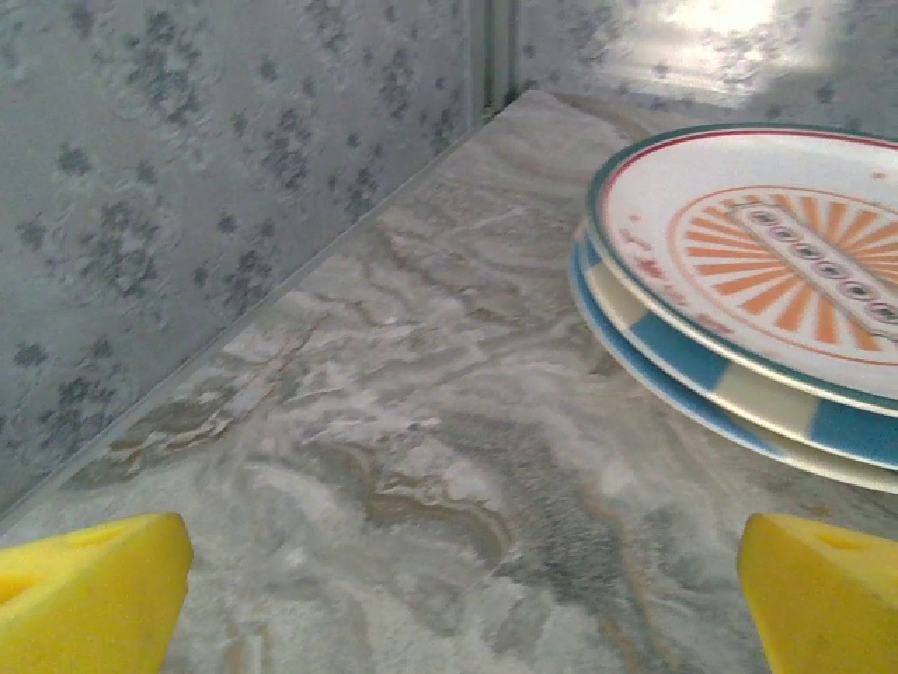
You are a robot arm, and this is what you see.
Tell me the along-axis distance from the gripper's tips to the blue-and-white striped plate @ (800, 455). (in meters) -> 0.06
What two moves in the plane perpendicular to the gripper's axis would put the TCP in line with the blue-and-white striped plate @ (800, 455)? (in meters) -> 0.10 to the right, 0.03 down
